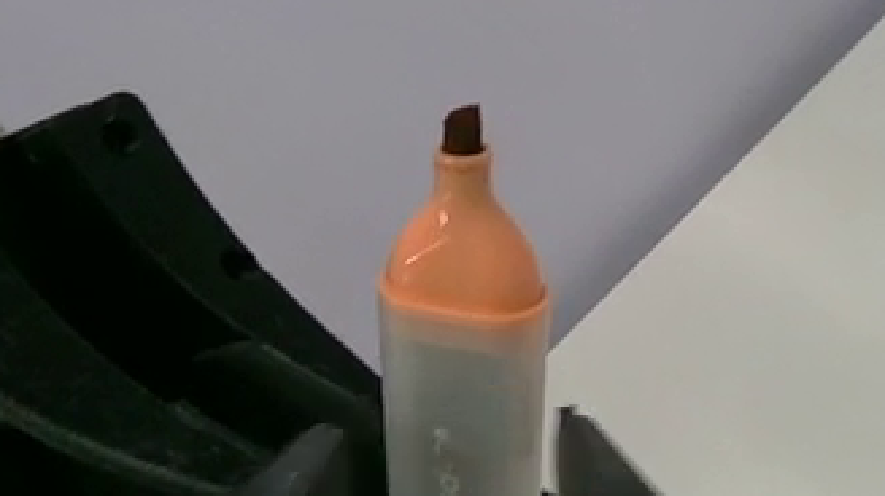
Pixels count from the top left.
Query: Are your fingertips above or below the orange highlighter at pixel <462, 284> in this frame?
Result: below
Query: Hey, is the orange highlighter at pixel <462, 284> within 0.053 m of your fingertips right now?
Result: yes
